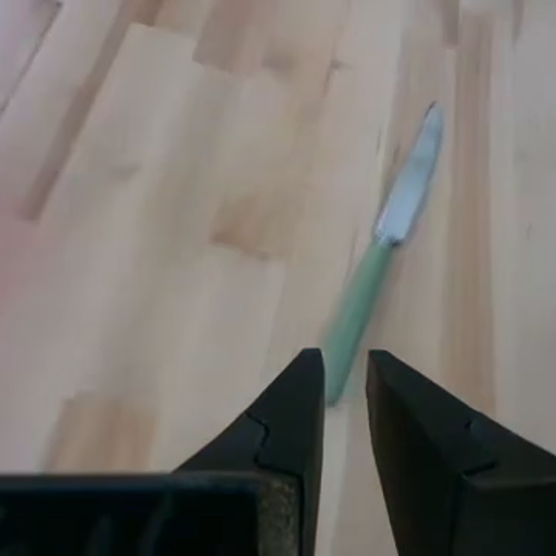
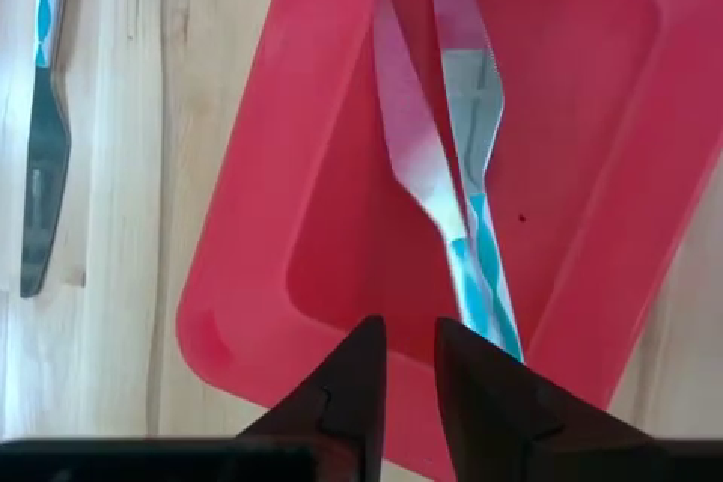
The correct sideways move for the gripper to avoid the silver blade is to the right.
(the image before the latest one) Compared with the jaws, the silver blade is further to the right in the image.
